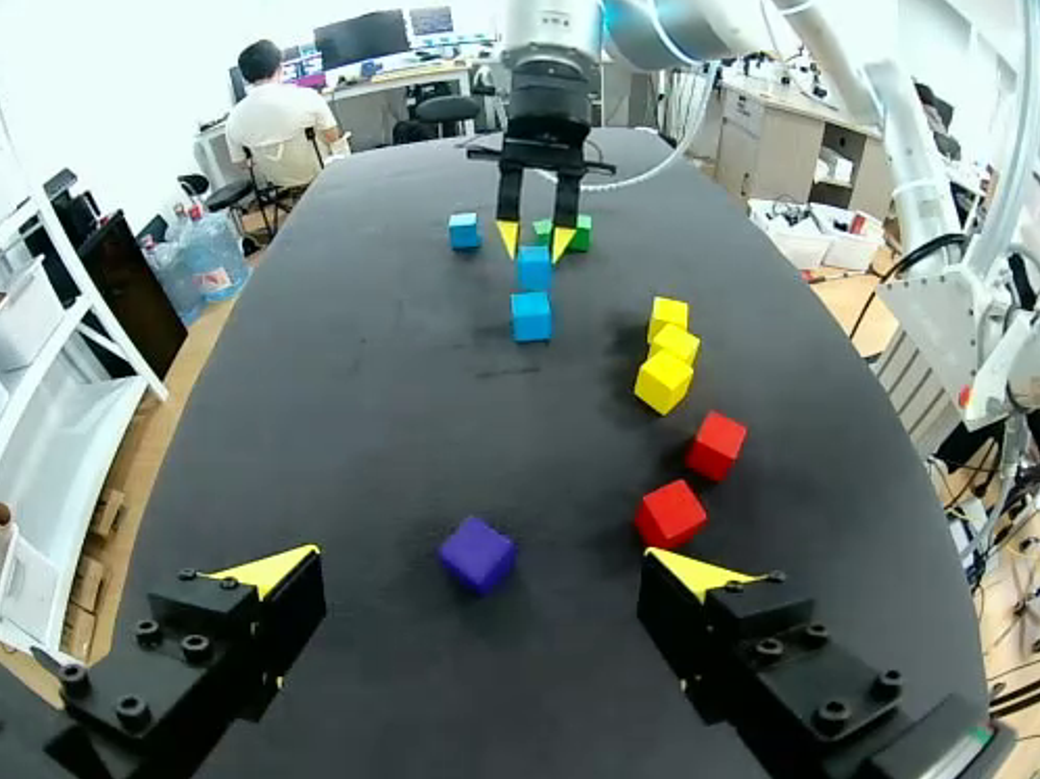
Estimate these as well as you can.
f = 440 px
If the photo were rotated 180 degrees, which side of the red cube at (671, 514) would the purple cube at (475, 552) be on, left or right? right
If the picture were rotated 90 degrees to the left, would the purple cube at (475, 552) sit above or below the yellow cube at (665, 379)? below
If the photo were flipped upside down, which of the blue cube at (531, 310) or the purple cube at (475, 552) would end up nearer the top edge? the purple cube
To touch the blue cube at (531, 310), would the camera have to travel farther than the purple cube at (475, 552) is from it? yes
